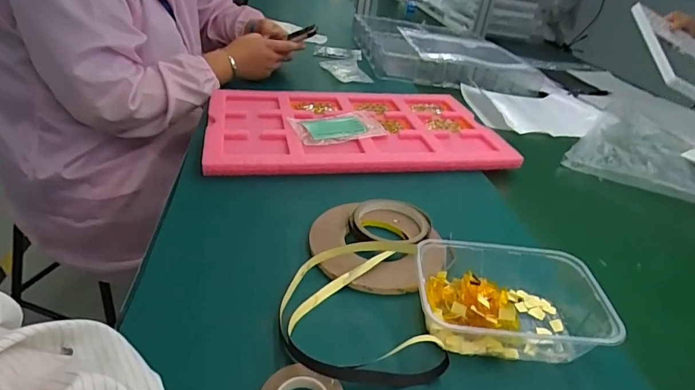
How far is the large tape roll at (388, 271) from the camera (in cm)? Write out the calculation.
Opposite edges: (309, 250), (444, 250)
Actual span ≈ 15.2 cm
Span in the image = 444 - 309 = 135 px
Focal length ≈ 430 px
Depth = focal length × actual span / span in the image = 430 × 15.2 / 135 = 48.4 cm
